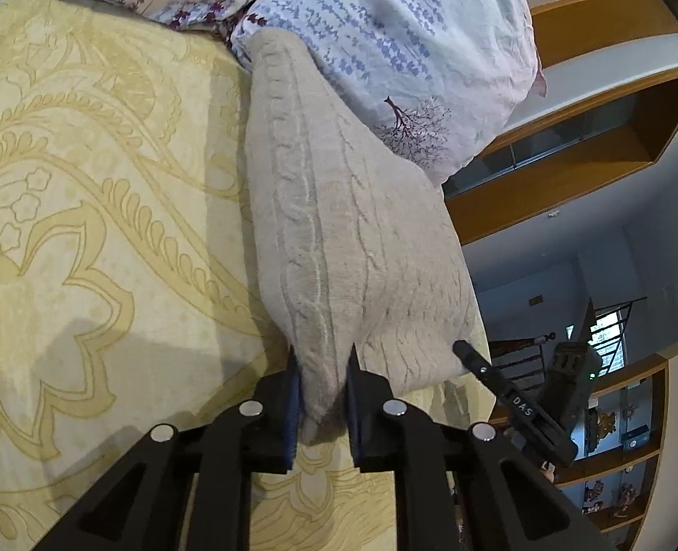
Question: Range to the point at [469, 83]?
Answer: 27.0 centimetres

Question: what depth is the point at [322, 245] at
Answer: 11.9 centimetres

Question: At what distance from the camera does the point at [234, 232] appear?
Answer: 13.7 centimetres

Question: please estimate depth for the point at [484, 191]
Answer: 161.8 centimetres

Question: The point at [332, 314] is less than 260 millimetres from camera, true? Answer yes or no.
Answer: yes

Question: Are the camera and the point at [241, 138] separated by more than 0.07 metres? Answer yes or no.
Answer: yes

